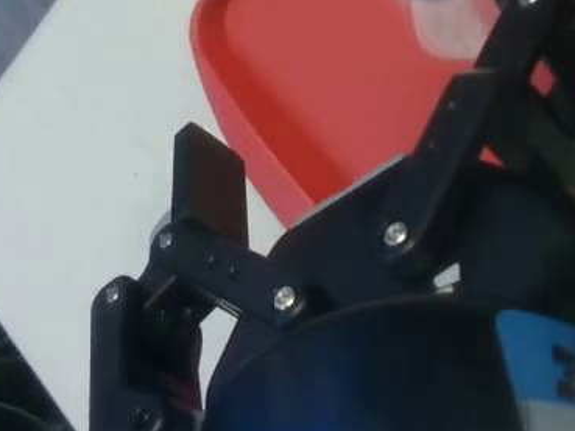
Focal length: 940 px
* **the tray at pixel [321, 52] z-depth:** 52 centimetres
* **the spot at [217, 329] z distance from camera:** 58 centimetres
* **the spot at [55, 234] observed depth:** 63 centimetres
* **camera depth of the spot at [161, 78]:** 57 centimetres
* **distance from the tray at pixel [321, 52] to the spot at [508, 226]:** 38 centimetres
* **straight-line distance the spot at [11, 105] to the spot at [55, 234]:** 9 centimetres
